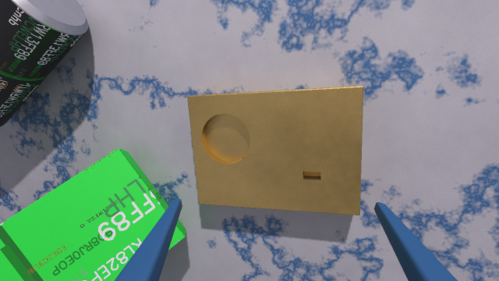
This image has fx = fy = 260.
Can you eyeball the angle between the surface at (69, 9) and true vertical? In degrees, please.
0°

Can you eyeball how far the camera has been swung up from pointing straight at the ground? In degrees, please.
20°

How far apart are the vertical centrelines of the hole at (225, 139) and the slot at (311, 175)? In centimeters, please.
6 centimeters

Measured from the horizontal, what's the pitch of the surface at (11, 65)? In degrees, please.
56°

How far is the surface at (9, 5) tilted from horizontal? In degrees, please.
19°

